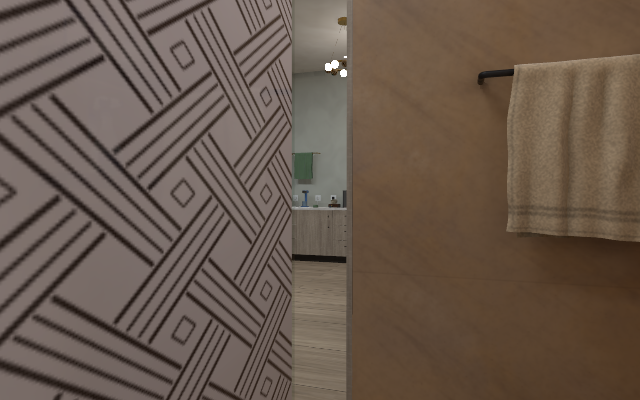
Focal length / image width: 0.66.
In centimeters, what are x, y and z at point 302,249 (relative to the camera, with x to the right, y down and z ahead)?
(-24.5, 69.3, 599.7)

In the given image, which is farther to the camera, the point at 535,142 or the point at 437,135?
the point at 437,135

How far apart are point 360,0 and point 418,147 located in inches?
19.30

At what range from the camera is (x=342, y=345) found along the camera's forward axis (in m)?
2.65

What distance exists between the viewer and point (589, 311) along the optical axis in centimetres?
112.8

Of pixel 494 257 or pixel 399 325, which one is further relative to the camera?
pixel 399 325

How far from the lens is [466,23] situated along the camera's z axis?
1219 millimetres

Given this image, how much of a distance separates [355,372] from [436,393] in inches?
9.67

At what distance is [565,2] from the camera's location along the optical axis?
113.9 cm

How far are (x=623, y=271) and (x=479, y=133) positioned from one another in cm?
50.9

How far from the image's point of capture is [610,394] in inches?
43.89

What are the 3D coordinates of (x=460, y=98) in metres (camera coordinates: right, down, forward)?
(0.402, -0.291, 1.226)

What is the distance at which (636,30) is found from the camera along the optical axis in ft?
3.57

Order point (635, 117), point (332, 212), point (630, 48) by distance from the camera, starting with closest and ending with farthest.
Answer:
point (635, 117) → point (630, 48) → point (332, 212)

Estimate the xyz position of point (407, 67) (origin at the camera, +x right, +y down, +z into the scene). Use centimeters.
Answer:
(26.0, -39.4, 127.3)

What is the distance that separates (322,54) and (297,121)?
3.871ft

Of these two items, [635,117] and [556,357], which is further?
[556,357]

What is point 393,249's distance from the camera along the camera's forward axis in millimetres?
1291

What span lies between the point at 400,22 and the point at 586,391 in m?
1.15

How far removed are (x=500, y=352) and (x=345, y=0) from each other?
144.87 inches

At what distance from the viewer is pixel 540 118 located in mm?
1077

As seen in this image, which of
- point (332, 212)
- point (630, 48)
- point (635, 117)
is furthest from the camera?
point (332, 212)

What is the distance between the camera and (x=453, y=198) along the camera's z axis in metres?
1.24
